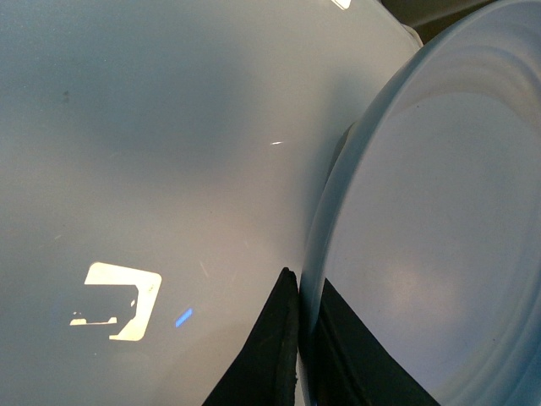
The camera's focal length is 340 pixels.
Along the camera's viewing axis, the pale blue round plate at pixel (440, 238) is fourteen centimetres out.
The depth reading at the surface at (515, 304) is eighteen centimetres.
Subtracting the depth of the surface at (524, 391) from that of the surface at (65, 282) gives thirteen centimetres.
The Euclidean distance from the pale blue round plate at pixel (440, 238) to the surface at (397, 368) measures nine centimetres.
